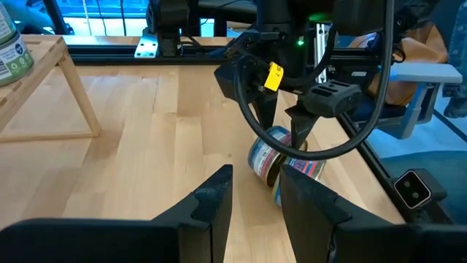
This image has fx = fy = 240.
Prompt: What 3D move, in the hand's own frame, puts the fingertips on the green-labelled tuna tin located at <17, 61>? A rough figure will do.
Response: left by 0.22 m, then up by 0.04 m, then forward by 0.13 m

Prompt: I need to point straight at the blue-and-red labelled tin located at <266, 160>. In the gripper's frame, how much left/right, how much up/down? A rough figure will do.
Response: right by 0.03 m, then down by 0.08 m

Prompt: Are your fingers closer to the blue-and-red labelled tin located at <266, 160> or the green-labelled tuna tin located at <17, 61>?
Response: the blue-and-red labelled tin

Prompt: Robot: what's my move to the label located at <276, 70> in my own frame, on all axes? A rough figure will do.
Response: right by 0.03 m, then up by 0.03 m, then forward by 0.14 m

